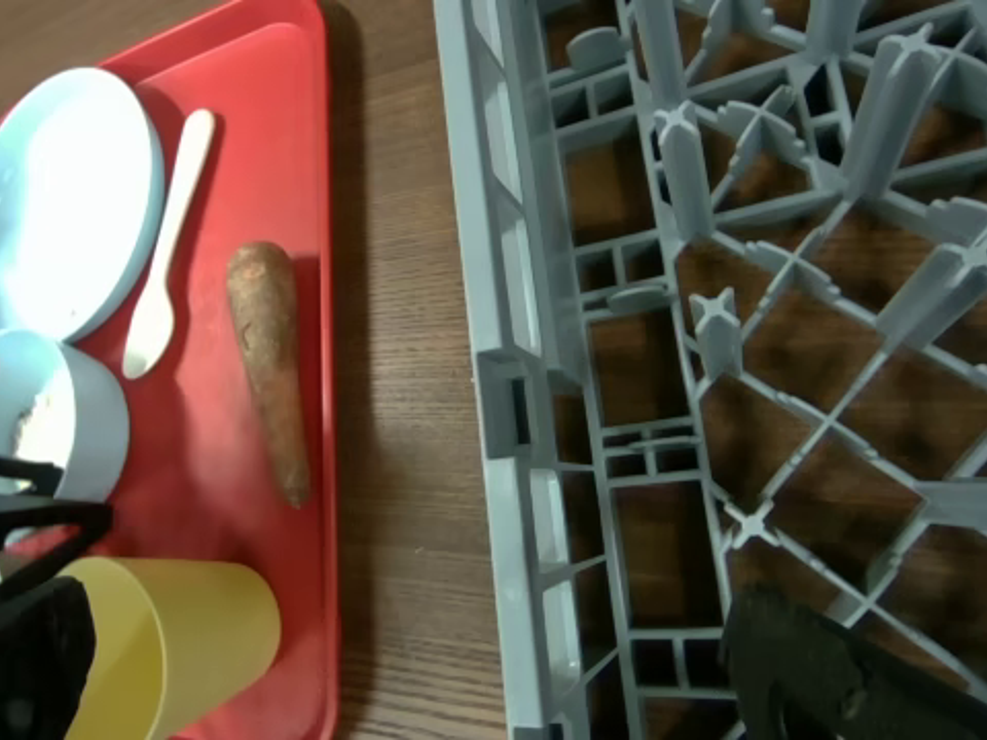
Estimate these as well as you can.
Q: In the wrist-mounted camera's picture, how far above or below the tool's aim does the large grey pegged plastic rack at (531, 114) appear in cm?
A: 5.4cm up
Q: Which is closer to the gripper's fingertips, the small light blue bowl at (66, 204) or the white spoon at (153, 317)?
A: the white spoon
Q: Along the tool's pointing axis, how far past the tip is the large grey pegged plastic rack in cm?
A: 20.0cm
Q: Is the gripper more to the left than the large grey pegged plastic rack is? Return a boolean.
A: true
